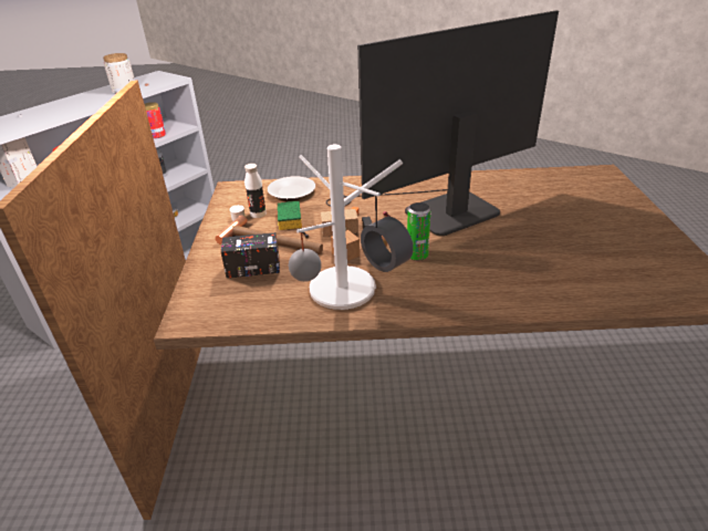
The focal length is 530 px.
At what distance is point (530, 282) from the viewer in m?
1.181

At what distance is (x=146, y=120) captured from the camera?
1.532m

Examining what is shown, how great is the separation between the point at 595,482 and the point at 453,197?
895mm

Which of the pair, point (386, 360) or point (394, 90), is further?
point (386, 360)

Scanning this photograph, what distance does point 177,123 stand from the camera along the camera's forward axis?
2238mm

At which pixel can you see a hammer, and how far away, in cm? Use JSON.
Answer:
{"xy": [283, 240], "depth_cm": 132.1}

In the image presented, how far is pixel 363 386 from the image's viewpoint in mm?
1793

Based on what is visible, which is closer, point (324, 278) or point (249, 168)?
point (324, 278)

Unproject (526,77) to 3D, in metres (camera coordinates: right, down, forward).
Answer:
(0.434, -0.473, 1.334)

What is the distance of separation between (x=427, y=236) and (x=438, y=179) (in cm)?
43.8

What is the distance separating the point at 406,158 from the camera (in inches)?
49.80

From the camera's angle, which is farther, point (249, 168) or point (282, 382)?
point (282, 382)

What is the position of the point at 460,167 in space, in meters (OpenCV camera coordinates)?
(0.270, -0.247, 1.334)

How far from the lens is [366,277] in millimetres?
1195

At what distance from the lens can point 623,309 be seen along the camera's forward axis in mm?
1097

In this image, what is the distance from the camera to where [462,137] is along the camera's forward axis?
1288mm

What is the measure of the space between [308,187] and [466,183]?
0.477 m

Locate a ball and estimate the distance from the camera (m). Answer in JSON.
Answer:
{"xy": [304, 264], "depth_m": 1.033}

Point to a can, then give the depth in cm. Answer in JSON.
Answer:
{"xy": [419, 229], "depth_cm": 120.9}

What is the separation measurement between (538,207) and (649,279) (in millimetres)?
370

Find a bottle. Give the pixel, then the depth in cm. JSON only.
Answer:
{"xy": [254, 191], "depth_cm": 141.5}
